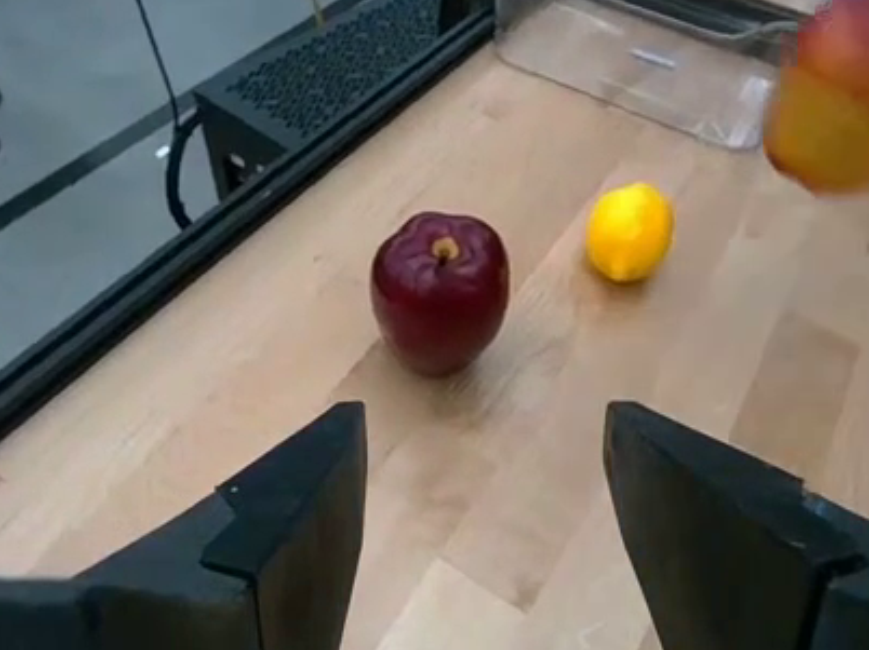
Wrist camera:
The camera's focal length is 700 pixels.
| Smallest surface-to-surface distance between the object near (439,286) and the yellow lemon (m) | 0.09 |
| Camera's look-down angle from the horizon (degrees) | 51 |
